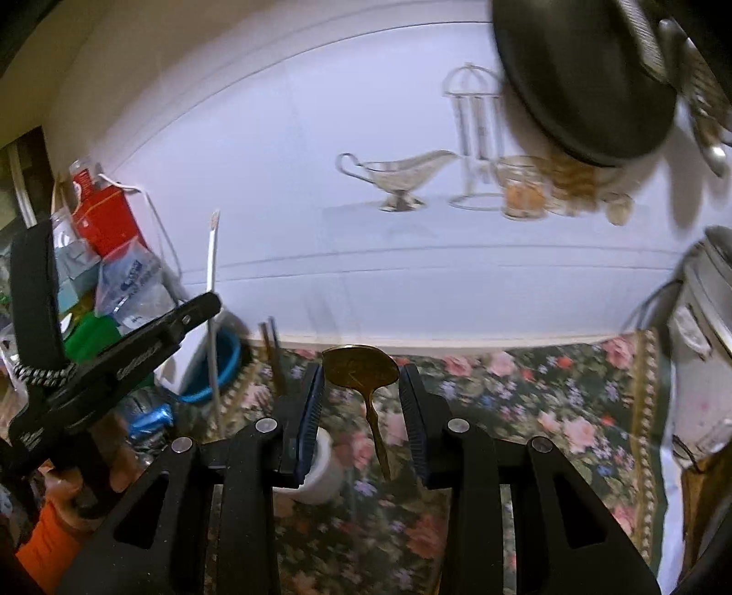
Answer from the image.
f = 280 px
What margin of depth does the spot at pixel (125,211) have over the floral tablecloth at pixel (526,412)? Tell me briefly. Around 79 mm, I think.
Find the depth of the spot at pixel (389,330). Tell me briefly. It's 439 mm away.
Judge whether the brass spoon at pixel (361,368) lies more than 70 mm away from the camera. Write 1 for yes and 0 for no. 1
Depth estimate for the spot at pixel (391,270), please. Tell me briefly. Around 370 mm.
